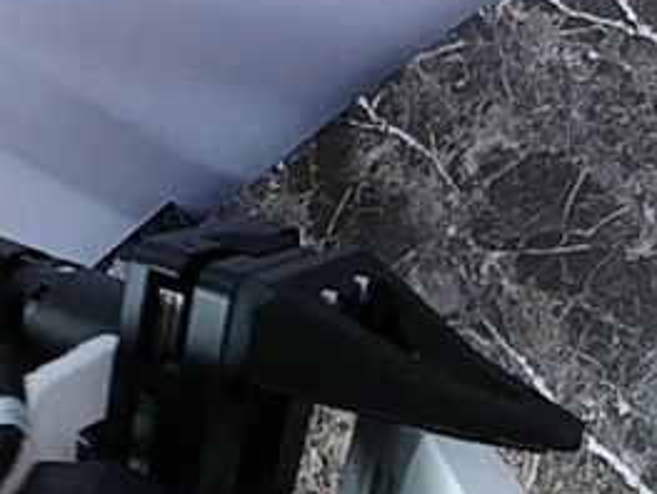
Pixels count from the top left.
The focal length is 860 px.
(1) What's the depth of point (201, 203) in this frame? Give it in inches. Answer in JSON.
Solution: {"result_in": 29.7}
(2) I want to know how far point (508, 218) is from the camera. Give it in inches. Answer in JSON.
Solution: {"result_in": 20.9}
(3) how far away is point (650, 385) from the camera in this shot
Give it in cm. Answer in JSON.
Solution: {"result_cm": 41.4}
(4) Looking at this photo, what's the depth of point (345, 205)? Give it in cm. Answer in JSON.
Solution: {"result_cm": 62.5}
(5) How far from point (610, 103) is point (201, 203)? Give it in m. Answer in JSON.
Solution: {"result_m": 0.373}
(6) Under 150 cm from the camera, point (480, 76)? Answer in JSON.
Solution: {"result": true}
